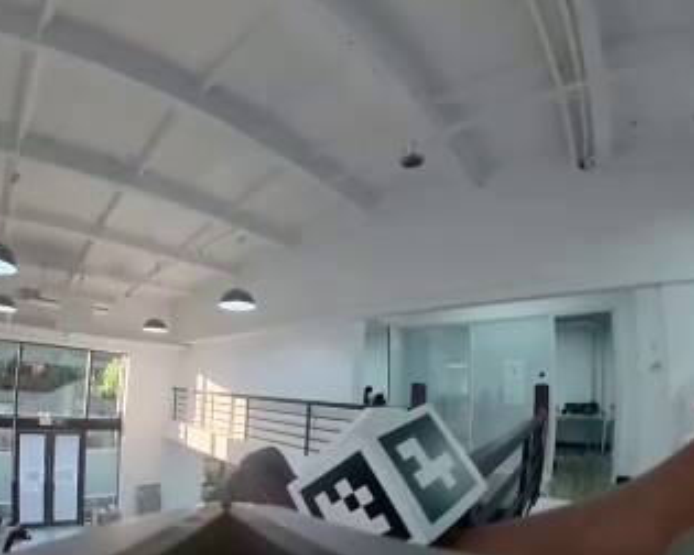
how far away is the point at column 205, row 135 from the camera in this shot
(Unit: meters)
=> The depth is 3.172m.
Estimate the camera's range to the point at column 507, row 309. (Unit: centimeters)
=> The camera is 482.4cm from the point at column 507, row 309.
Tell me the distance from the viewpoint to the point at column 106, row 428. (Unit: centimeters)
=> About 527.7cm.
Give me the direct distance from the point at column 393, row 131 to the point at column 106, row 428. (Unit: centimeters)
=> About 726.9cm, straight-line.
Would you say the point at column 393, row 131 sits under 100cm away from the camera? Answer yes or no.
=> No
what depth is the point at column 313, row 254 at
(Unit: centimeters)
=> I'd say 495.1cm.
